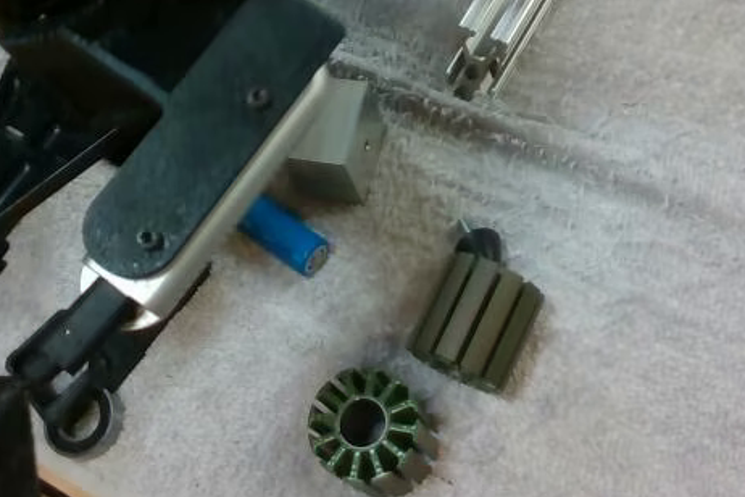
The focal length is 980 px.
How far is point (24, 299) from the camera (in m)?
0.445
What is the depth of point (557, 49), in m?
0.435
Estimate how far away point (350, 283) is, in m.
0.410
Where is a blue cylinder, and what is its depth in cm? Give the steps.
Pixel: (270, 226)
Opposite edges: (272, 255), (299, 220)
Size in pixels = √((299 - 272)² + (255 - 220)²) = 44 px
Physical size ≈ 1.8 cm
Depth = focal length × physical size / size in pixels = 980 × 1.8 / 44 = 40.1 cm
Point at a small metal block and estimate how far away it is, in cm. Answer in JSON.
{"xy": [331, 167], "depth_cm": 39.5}
